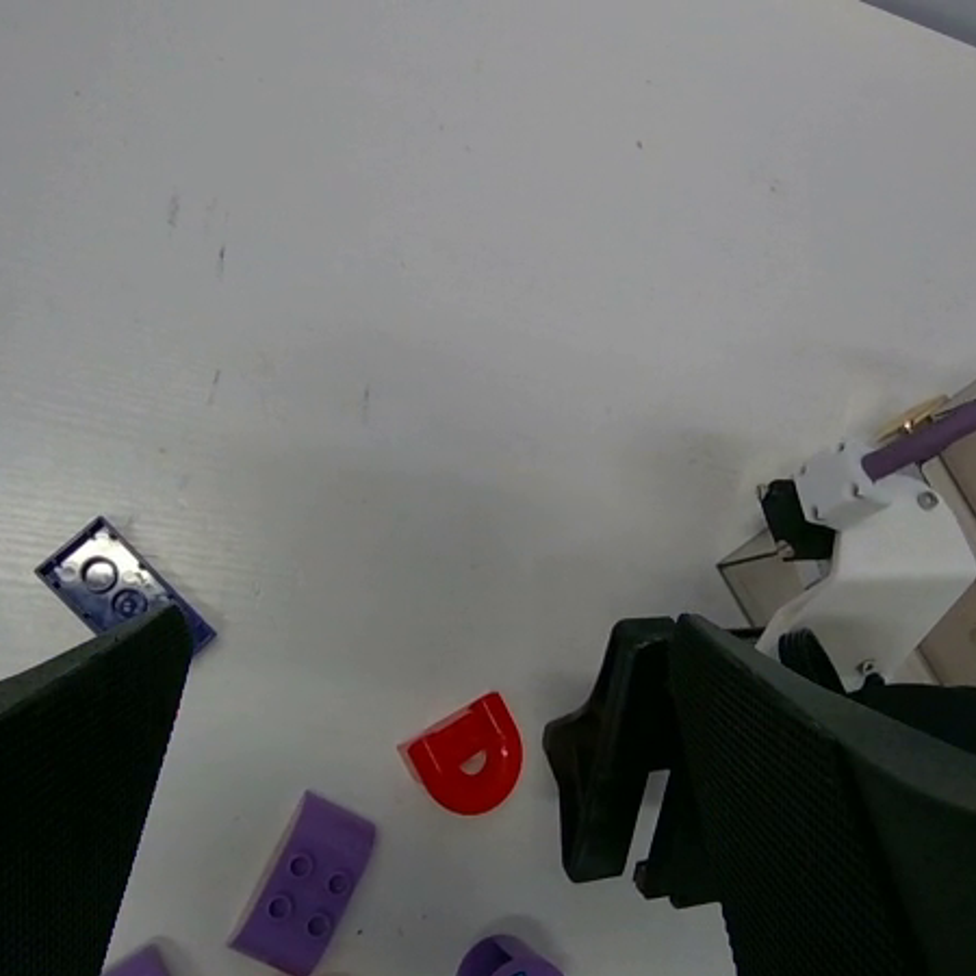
Knock the red D-shaped brick at (484, 732) into the purple lego at (319, 862): which way does the purple lego at (319, 862) go on camera, right or left?
left
If the picture were mirrored vertically, on which side of the purple lego at (319, 862) would the red D-shaped brick at (484, 732) show up, right or left?
right
